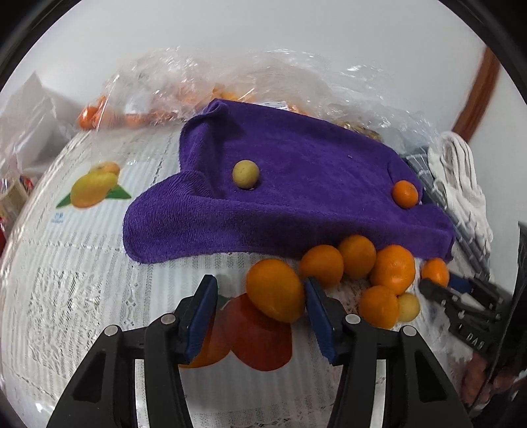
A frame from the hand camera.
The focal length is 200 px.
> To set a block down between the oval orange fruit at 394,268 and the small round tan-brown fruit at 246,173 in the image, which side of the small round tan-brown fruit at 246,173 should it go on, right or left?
Right
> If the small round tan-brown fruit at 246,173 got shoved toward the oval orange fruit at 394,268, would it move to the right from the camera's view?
Yes
